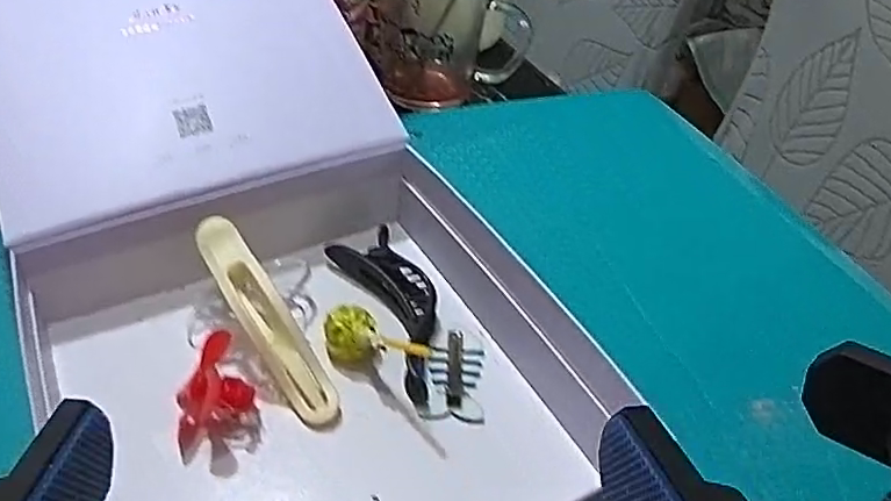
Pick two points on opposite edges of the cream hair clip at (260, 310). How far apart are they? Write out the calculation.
True size ≈ 11.8 cm
Opposite edges: (204, 219), (331, 426)
Size in pixels = sqrt((331 - 204)^2 + (426 - 219)^2) = 243 px
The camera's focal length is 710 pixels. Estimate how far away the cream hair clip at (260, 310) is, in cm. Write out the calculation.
Depth = focal length * true size / size in pixels = 710 * 11.8 / 243 = 34.5 cm
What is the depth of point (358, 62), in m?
0.413
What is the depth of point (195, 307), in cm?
36.6
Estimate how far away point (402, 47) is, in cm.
51.2
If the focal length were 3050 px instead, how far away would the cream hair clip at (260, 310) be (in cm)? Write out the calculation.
Depth = focal length * true size / size in pixels = 3050 * 11.8 / 243 = 148.1 cm
